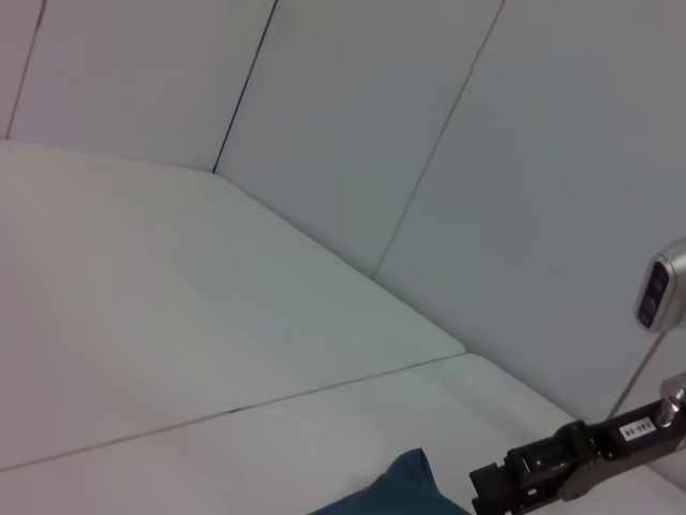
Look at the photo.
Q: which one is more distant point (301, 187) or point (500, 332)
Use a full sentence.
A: Measured from the camera, the farther of point (301, 187) and point (500, 332) is point (301, 187).
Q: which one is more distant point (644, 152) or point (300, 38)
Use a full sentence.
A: Measured from the camera, the farther of point (644, 152) and point (300, 38) is point (300, 38).
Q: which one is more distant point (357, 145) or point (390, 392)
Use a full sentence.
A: Measured from the camera, the farther of point (357, 145) and point (390, 392) is point (357, 145).
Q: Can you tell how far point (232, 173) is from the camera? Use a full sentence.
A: Point (232, 173) appears at a camera distance of 121 cm.
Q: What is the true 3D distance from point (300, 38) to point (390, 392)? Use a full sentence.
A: The direct distance between point (300, 38) and point (390, 392) works out to 67 cm.
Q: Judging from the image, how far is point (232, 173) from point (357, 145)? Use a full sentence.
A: Measured in 3D, the distance from point (232, 173) to point (357, 145) is 28 cm.
